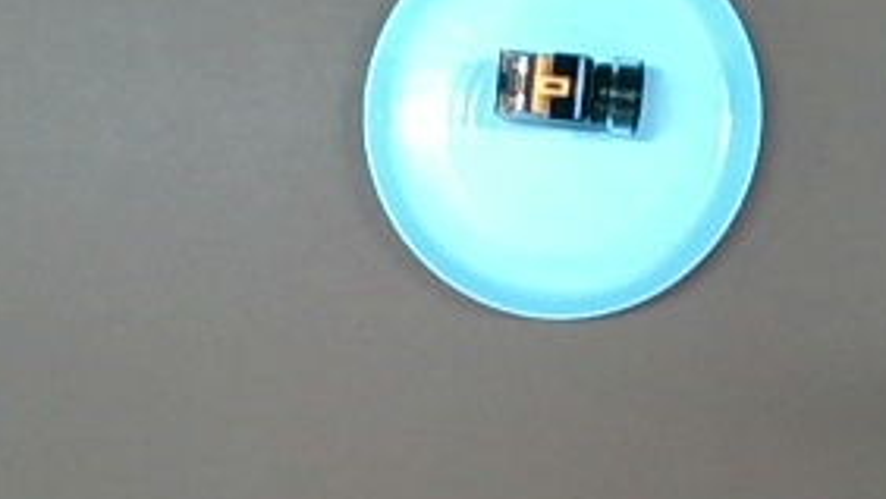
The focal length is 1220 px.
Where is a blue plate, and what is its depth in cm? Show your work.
Location: (560, 224)
Endpoints: (366, 116), (761, 116)
Span in the image = 761 − 366 = 395 px
Real span ≈ 18.6 cm
Depth = focal length × real span ÷ span in the image = 1220 × 18.6 ÷ 395 = 57.4 cm
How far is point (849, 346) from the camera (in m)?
0.596
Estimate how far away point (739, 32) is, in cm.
56.0
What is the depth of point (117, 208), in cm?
60.2
